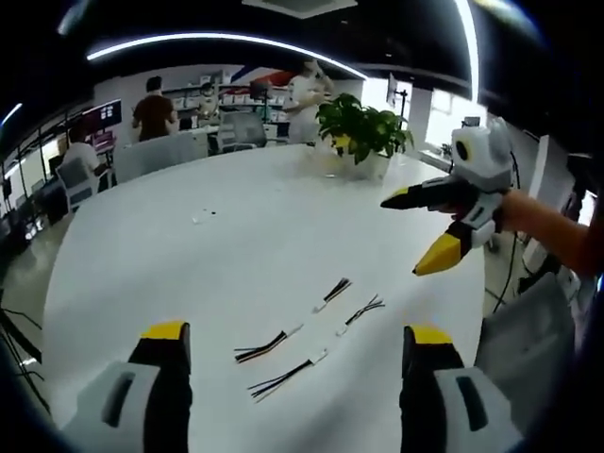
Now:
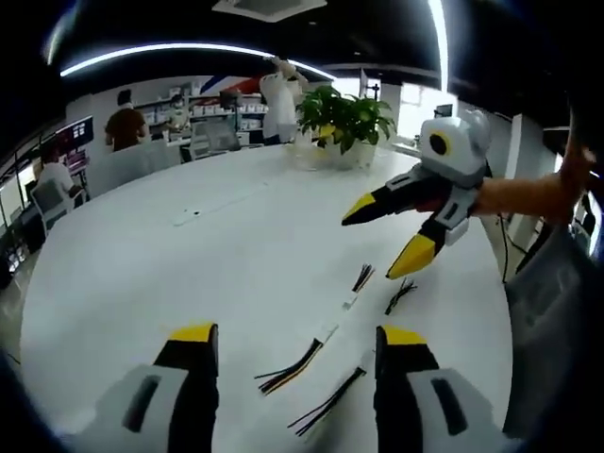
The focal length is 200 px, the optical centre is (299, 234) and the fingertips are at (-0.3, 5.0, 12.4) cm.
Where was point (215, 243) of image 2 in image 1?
[227, 243]
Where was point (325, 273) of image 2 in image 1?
[315, 280]
